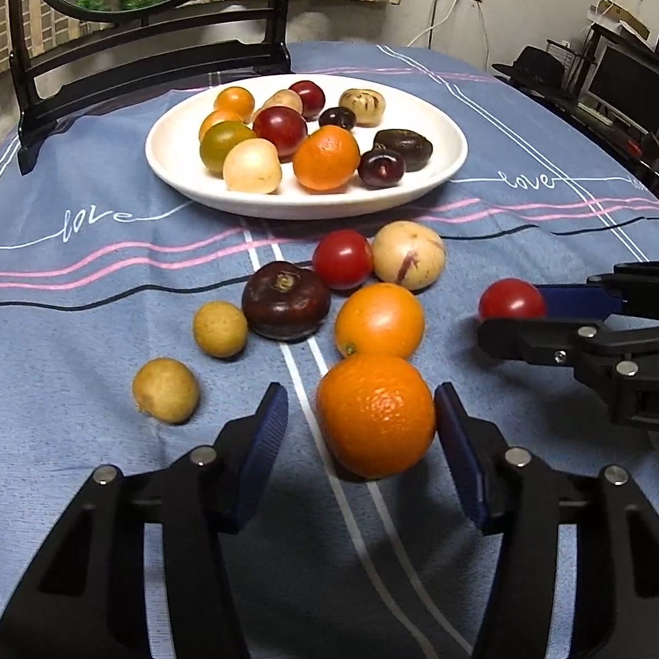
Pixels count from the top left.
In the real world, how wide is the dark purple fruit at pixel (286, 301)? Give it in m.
About 0.040 metres across.

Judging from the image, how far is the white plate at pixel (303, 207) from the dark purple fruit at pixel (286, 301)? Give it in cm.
They're about 5.6 centimetres apart.

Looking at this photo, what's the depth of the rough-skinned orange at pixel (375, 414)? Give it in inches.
It's roughly 4.0 inches from the lens.

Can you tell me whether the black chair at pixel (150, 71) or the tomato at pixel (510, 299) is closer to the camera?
It looks like the tomato is nearer.

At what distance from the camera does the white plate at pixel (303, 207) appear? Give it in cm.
17.7 centimetres, roughly.

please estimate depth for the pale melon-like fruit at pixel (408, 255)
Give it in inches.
It's about 6.7 inches away.

